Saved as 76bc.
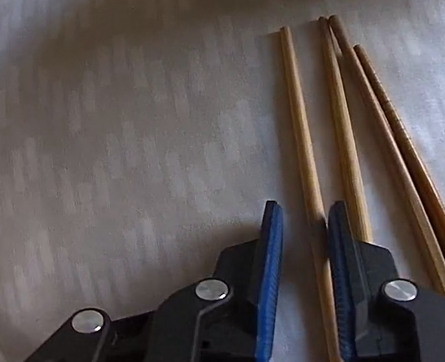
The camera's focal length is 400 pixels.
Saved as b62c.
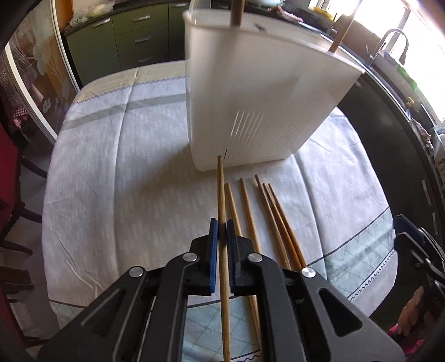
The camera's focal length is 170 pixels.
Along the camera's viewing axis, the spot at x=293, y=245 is 17.3 centimeters out.
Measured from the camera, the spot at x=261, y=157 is 19.7 centimeters away.
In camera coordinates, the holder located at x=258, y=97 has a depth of 10.5 centimeters.
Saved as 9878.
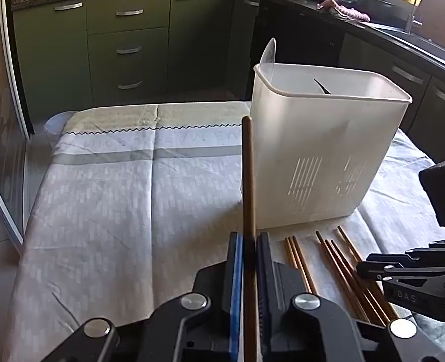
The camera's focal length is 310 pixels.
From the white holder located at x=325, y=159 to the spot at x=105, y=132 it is 32.0 centimeters.
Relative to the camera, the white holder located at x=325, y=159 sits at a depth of 26.3 centimeters.
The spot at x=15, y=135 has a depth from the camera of 121.4 centimeters.
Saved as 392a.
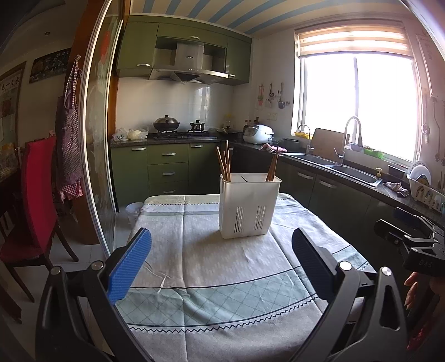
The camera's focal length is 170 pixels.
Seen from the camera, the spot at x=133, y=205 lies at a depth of 157.1 centimeters.
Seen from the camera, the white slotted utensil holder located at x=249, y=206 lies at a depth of 40.2 centimeters.
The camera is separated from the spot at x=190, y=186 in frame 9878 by 36.0 centimeters.
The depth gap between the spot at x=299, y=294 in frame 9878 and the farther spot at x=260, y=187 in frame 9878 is 19.5 centimeters.
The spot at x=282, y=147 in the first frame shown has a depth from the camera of 13.6 centimeters.
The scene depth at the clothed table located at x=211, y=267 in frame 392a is 33.0 centimeters.
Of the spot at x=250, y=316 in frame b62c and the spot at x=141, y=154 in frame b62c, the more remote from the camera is the spot at x=141, y=154 in frame b62c.
